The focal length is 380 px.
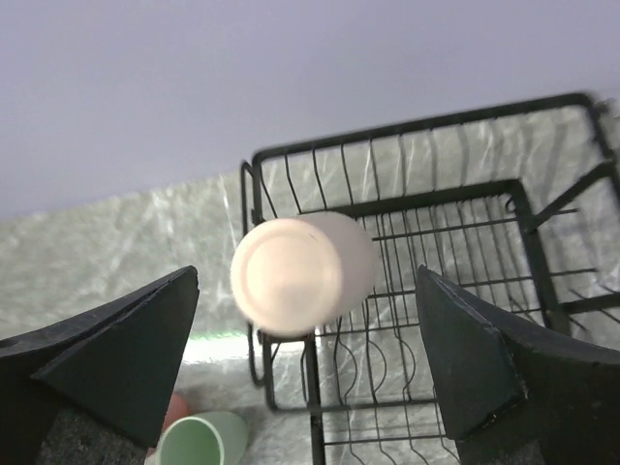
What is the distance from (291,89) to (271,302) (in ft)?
1.029

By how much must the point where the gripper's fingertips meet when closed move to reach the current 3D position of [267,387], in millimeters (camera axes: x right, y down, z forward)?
(-30, 92, 119)

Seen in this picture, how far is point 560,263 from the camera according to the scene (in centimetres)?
47.6

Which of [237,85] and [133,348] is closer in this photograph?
[133,348]

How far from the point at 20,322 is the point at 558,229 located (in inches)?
32.45

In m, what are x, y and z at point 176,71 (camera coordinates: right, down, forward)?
(-0.146, -0.165, 0.392)

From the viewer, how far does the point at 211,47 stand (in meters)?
0.367

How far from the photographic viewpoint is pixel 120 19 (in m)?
0.325

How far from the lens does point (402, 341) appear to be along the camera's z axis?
19.19 inches

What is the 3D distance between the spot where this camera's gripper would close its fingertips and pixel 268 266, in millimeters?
53

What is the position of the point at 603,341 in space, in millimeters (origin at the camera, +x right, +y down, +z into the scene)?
(337, 131, 444)

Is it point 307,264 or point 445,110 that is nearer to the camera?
point 307,264

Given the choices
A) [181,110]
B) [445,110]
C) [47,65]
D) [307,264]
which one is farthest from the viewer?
[445,110]

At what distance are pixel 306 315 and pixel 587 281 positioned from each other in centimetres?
43.4

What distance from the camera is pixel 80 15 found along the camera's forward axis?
318 mm

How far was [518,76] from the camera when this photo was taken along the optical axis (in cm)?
45.9

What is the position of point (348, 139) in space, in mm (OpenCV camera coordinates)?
(25, -73, 308)

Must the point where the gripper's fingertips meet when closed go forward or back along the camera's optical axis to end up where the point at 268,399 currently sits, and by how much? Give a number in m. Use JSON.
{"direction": "forward", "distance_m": 0.116}

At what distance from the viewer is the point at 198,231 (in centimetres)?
59.5

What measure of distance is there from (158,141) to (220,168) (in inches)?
4.28

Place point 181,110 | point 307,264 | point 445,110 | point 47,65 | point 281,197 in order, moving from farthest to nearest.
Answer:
1. point 281,197
2. point 445,110
3. point 181,110
4. point 47,65
5. point 307,264

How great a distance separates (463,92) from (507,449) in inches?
18.98

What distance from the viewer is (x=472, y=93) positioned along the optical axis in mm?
484

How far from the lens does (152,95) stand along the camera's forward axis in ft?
1.384

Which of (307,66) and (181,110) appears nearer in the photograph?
(307,66)

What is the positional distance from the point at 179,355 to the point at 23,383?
7.0 cm

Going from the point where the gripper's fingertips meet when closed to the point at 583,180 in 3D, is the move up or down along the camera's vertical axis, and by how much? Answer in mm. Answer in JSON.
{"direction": "up", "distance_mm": 59}
